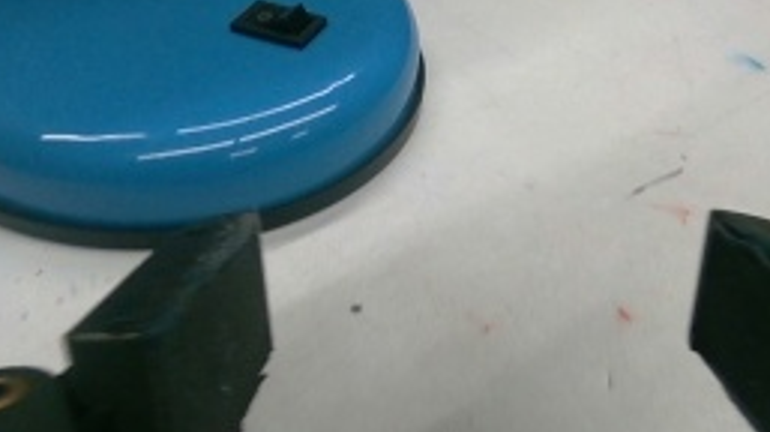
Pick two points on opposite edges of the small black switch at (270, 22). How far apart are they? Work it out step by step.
Real size ~ 2.3 cm
Edges: (235, 19), (321, 28)
Size in pixels = sqrt((321 - 235)**2 + (28 - 19)**2) = 86 px
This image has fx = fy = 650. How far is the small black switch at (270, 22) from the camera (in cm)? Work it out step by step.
Depth = focal length * real size / size in pixels = 650 * 2.3 / 86 = 17.4 cm
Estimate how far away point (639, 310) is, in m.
0.158
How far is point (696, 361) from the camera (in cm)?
14.9
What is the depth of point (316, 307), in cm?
14.8
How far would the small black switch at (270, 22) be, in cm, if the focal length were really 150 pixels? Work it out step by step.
Depth = focal length * real size / size in pixels = 150 * 2.3 / 86 = 4.0 cm
